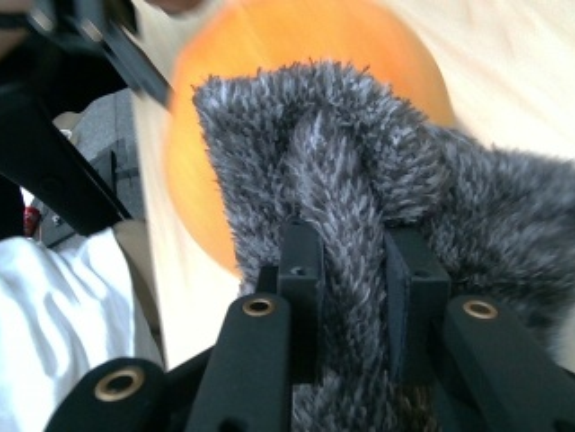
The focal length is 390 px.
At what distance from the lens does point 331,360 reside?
0.082m

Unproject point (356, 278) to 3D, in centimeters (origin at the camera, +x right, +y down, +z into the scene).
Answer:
(1.5, 1.3, 8.2)

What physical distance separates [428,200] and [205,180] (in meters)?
0.074

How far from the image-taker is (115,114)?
5.506 ft

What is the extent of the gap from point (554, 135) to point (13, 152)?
1.574ft

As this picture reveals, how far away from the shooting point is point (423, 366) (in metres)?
0.075

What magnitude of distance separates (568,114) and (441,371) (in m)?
0.171

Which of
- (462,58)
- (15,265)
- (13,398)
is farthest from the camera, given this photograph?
(15,265)

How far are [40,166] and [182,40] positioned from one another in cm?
22.9

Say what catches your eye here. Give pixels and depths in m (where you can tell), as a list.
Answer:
- grey fuzzy cloth (502, 207): 0.089 m
- ball (286, 35)

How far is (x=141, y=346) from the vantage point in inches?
12.19

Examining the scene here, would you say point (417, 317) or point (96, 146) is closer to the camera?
point (417, 317)

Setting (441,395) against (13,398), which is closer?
(441,395)

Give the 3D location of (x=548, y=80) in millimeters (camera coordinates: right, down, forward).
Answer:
(134, -70, 192)

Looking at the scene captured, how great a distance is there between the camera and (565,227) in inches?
3.39

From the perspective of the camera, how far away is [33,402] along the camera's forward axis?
25.9 centimetres

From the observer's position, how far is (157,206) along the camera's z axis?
0.837 feet

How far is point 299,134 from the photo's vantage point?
8.6 centimetres
